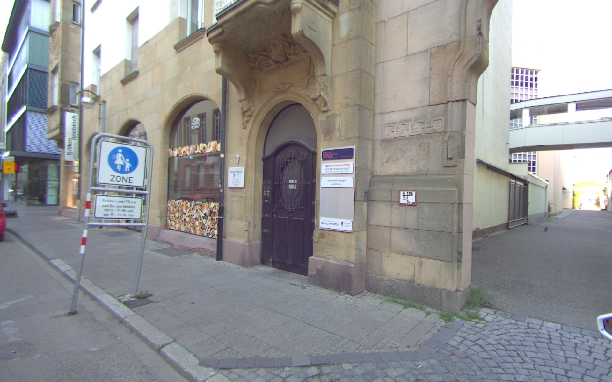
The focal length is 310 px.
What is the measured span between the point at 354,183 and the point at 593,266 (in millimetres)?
4898

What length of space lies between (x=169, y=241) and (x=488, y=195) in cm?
1054

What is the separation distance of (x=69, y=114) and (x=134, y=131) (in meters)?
6.65

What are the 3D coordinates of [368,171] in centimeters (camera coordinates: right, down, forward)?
(91, -32, 473)

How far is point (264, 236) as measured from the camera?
20.6 feet

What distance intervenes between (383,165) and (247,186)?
9.27ft

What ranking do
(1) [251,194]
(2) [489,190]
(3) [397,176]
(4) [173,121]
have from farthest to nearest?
1. (2) [489,190]
2. (4) [173,121]
3. (1) [251,194]
4. (3) [397,176]

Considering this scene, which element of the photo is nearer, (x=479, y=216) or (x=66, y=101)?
(x=479, y=216)

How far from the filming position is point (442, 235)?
3936 millimetres

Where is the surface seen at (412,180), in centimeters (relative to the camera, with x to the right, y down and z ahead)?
(142, -16, 426)

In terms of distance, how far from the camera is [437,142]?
161 inches

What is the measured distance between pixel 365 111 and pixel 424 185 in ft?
4.45

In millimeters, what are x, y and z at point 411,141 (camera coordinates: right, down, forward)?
(1423, -683, 4311)

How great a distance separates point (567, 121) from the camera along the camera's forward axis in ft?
57.7

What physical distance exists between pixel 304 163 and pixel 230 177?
188cm

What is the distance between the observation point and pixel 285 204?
22.2 ft

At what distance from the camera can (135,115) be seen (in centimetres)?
1010

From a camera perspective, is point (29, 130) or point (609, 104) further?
point (29, 130)

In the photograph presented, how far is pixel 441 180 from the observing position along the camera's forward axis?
157 inches

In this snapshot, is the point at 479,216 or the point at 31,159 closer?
the point at 479,216

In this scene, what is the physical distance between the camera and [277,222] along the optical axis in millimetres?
6143

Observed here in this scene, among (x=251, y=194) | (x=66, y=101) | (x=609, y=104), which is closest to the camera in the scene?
(x=251, y=194)

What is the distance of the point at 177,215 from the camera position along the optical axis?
8.54m
